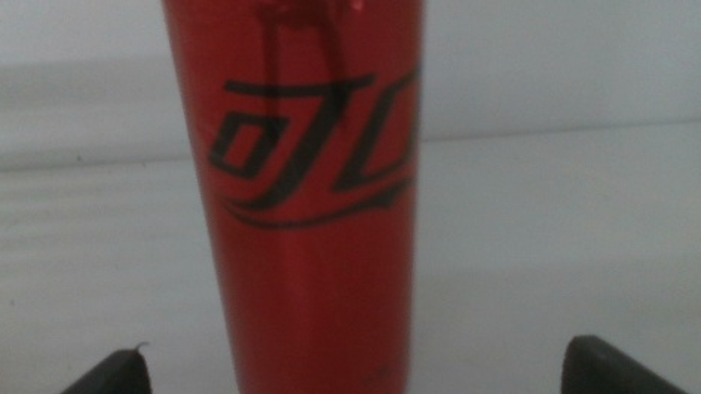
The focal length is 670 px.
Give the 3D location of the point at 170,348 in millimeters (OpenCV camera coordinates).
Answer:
(-64, 53, 234)

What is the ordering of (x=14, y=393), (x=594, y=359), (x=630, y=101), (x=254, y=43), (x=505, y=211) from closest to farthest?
(x=594, y=359)
(x=254, y=43)
(x=14, y=393)
(x=505, y=211)
(x=630, y=101)

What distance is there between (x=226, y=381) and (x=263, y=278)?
0.07 m

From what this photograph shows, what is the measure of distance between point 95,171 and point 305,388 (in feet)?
0.62

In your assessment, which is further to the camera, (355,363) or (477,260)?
(477,260)

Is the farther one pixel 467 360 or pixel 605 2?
pixel 605 2

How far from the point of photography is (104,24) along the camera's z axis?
30.3 cm

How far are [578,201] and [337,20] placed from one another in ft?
0.65

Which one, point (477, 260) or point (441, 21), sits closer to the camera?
point (477, 260)

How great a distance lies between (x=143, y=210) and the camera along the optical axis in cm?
30.1

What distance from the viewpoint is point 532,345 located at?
23.4 cm

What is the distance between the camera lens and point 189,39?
5.71 inches

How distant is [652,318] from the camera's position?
0.24 metres

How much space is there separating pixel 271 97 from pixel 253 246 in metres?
0.04

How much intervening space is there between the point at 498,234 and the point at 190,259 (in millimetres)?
128

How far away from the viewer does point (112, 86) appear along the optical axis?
1.054 feet

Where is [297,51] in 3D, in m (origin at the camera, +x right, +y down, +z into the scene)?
(-0.011, -0.030, 0.141)

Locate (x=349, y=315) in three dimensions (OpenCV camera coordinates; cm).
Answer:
(0.0, 3.2, 17.8)

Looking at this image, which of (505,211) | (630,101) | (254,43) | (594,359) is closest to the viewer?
(594,359)

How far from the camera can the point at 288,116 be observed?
0.15m

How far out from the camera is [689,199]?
304 millimetres

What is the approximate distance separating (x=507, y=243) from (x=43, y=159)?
230 mm

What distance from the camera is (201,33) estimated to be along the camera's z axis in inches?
5.59
